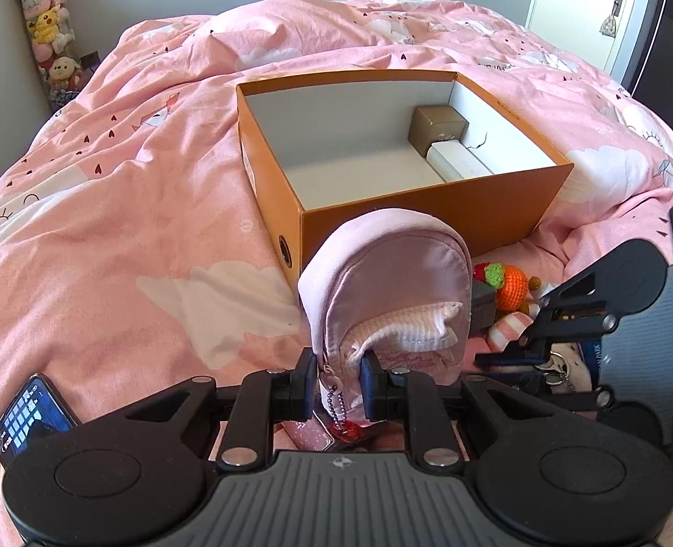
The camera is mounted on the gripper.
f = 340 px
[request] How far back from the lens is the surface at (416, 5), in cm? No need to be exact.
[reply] 99 centimeters
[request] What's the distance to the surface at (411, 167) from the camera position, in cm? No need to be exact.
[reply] 43 centimeters
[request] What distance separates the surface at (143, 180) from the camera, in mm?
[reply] 349 millimeters
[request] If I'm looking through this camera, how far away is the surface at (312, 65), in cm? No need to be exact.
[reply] 58 centimeters
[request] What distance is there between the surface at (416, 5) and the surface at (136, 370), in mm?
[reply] 1416 millimeters
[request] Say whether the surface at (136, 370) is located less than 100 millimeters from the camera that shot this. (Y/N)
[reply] N
